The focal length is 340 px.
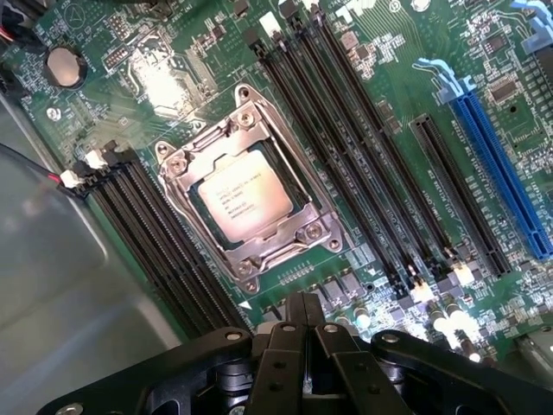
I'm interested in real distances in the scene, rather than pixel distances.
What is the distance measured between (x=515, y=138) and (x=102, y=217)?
0.232 metres

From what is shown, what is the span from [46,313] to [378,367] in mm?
152

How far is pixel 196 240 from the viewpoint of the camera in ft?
0.670

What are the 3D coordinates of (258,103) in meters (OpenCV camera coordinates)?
(-0.009, -0.056, 0.177)

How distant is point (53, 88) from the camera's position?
0.197 meters

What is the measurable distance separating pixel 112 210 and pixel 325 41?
5.99 inches

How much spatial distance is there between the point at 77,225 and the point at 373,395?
7.48 inches

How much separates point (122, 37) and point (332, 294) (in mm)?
184

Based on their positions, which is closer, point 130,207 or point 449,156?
point 449,156

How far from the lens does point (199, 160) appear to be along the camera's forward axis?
18.6cm

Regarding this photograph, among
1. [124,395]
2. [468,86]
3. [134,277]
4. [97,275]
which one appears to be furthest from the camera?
[134,277]

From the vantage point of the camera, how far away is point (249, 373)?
10.2cm

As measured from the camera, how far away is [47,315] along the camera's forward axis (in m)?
0.158

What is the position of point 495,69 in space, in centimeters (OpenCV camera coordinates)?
(10.4, -6.7, 15.9)

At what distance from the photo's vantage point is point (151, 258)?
0.209m

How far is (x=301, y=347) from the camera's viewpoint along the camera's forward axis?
97mm

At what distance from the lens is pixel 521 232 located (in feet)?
0.554

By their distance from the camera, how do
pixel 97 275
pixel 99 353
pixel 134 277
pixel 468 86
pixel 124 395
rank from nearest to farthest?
pixel 124 395
pixel 468 86
pixel 99 353
pixel 97 275
pixel 134 277

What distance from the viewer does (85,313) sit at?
0.176 metres

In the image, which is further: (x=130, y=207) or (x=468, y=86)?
(x=130, y=207)

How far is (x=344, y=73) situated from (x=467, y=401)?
0.143 meters

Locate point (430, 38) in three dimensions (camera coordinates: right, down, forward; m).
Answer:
(0.074, -0.082, 0.160)

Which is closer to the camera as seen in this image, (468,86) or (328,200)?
(468,86)
